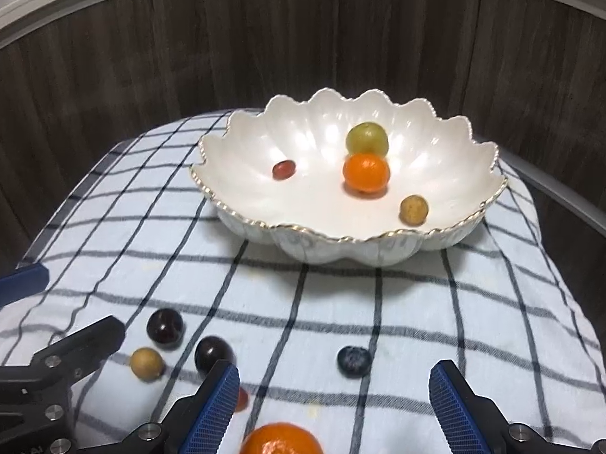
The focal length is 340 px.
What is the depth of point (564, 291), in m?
0.247
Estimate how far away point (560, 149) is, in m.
0.447
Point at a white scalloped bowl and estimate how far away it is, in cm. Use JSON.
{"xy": [306, 214], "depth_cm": 30.5}
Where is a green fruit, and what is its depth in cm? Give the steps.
Position in the image: (367, 138)
Endpoints: (346, 136), (388, 140)
Size in the image = √((388 − 346)² + (140 − 136)²) = 42 px
True size ≈ 4.5 cm
Distance = focal length × true size ÷ size in the image = 340 × 4.5 ÷ 42 = 36.4 cm
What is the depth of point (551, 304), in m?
0.234
